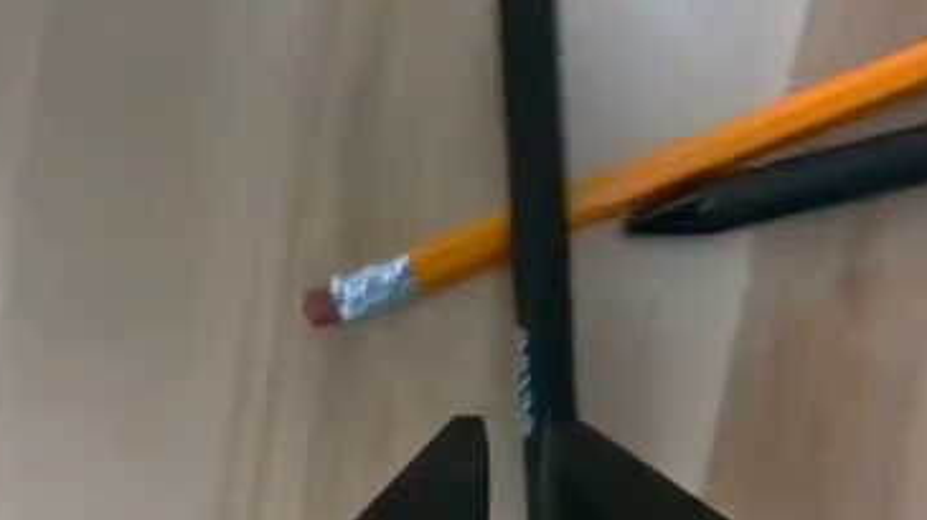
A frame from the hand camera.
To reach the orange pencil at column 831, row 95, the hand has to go right.
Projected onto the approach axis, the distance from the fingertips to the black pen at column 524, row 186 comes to 0.044 m.
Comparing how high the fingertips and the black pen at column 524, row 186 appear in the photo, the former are lower.
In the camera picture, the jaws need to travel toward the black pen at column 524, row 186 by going up.
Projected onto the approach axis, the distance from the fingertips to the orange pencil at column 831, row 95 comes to 0.048 m.
